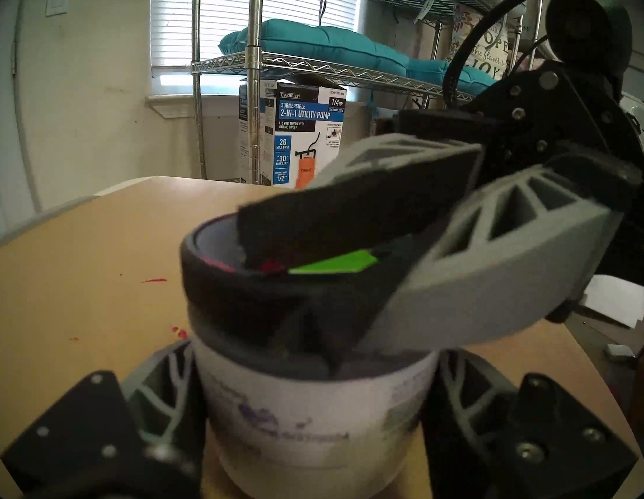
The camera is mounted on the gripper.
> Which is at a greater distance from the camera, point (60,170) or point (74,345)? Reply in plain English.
Point (60,170) is the farther one.
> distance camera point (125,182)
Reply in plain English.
It's roughly 367mm from the lens.
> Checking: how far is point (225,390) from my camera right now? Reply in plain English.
I'd say 66mm.
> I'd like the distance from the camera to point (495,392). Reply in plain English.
The camera is 69mm from point (495,392).
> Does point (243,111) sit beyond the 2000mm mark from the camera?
No.
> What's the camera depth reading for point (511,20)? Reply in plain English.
Roughly 979mm from the viewpoint.
